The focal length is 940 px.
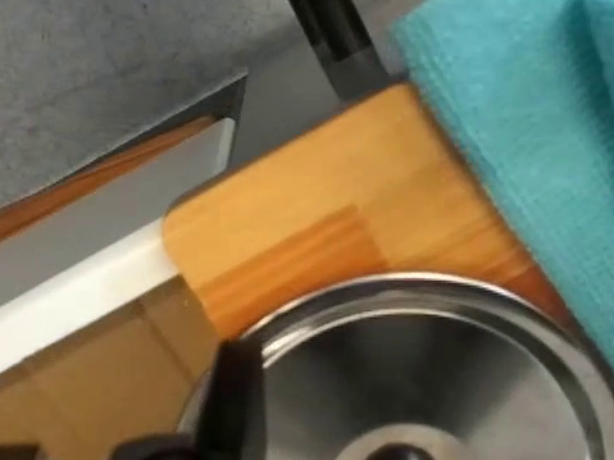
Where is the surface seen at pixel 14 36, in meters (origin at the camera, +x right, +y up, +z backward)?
(-0.220, 0.146, -0.736)

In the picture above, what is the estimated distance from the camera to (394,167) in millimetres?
183

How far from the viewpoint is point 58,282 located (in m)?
0.204

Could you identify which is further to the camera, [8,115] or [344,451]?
[8,115]

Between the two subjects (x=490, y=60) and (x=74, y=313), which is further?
(x=74, y=313)

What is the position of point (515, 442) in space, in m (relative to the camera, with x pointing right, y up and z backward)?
(0.043, -0.044, -0.190)

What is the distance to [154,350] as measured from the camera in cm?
28.3

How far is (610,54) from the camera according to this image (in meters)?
0.160

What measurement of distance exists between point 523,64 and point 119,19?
1.981 feet

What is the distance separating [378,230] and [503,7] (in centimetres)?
4.8

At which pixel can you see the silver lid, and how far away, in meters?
[485,364], 0.187 meters

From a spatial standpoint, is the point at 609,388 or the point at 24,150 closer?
the point at 609,388

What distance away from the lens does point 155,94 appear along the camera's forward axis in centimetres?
74.6

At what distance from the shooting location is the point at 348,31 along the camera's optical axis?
33.3 cm

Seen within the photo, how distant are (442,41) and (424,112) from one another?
0.051 ft

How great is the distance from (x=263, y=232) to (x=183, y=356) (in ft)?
0.362

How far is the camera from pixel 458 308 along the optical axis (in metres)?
0.185

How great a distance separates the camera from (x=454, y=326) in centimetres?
18.6
